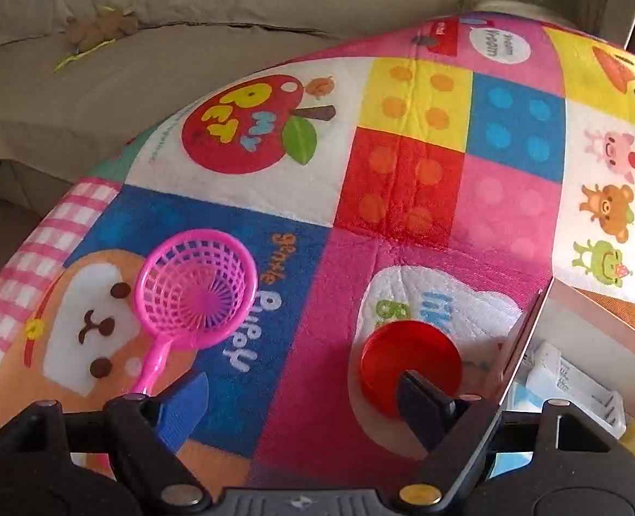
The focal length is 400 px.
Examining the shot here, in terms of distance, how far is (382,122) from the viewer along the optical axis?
1.141 ft

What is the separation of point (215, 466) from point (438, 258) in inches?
9.06

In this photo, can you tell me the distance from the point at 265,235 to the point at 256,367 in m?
0.12

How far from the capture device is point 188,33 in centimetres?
98.7

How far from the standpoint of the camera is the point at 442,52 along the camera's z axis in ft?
1.22

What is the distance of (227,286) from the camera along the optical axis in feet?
0.90

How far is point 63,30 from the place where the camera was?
1.21m

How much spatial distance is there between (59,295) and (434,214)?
0.32 meters

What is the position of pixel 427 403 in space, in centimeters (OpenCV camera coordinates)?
(3.1, 4.0, 10.3)

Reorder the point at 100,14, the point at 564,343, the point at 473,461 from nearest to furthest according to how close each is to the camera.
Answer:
the point at 473,461 < the point at 564,343 < the point at 100,14

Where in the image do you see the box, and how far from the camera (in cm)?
(521,342), 19.4 cm

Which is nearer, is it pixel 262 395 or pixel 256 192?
pixel 262 395

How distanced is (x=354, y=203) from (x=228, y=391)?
0.617 feet

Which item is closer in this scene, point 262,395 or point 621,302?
point 262,395

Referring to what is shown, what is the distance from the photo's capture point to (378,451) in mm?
213

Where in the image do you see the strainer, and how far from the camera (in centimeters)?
(199, 288), 27.4 centimeters

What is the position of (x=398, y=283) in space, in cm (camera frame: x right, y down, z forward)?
(6.2, 1.9, 30.2)

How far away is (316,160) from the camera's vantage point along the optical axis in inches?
13.66

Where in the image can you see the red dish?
(410,363)

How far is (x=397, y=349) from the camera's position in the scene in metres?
0.25
